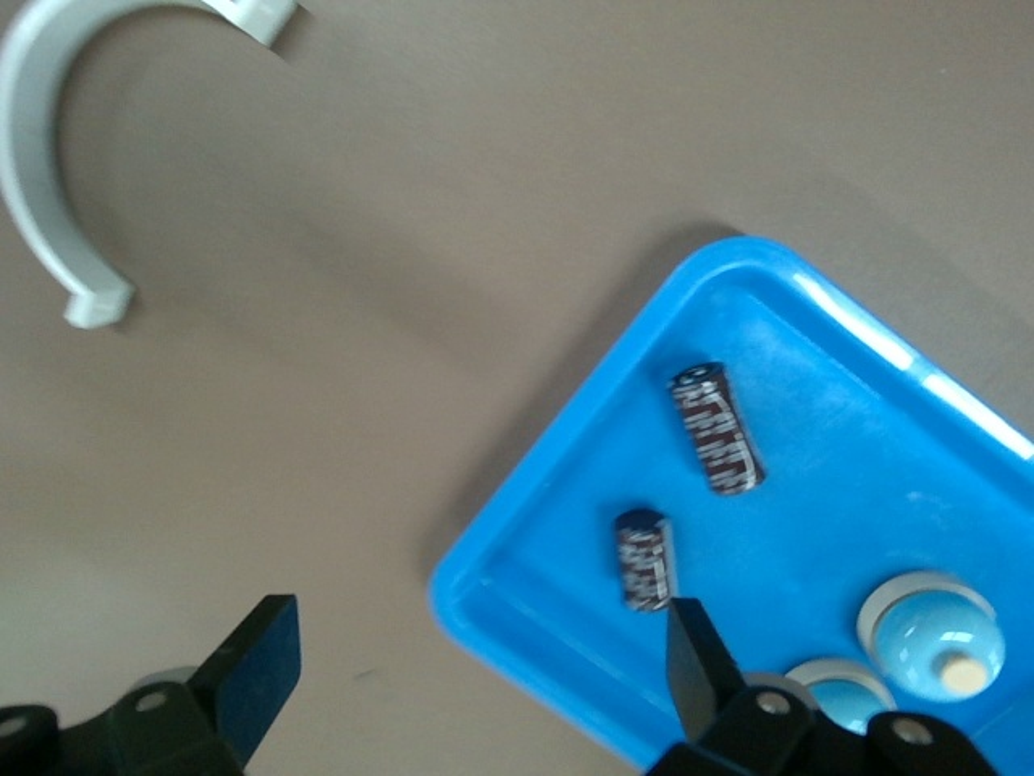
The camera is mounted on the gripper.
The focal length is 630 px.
Seen from the camera, in which direction would pushing the electrolytic capacitor @ (701, 395) sideways first bring it nearer to the curved white plastic clip @ (49, 33): left or right?
(A) left
(B) right
A
Suppose a straight sweep across the picture passes the curved white plastic clip @ (49, 33) and then the electrolytic capacitor @ (701, 395). Does it end on the right or left side?
(A) right
(B) left
A
Trimming the image upward from its lower edge, which of the electrolytic capacitor @ (701, 395) or the curved white plastic clip @ (49, 33) is the first to be trimmed off?
(A) the curved white plastic clip
(B) the electrolytic capacitor
B
